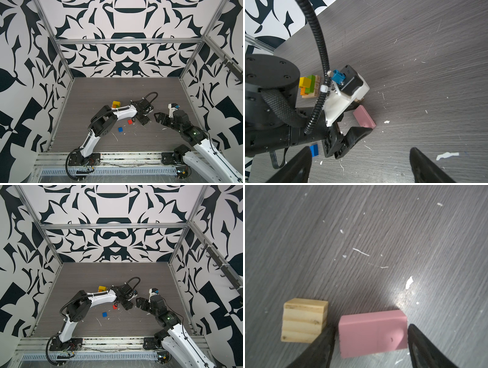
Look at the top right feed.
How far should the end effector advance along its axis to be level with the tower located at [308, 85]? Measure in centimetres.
27 cm.

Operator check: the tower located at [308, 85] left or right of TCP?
Left.

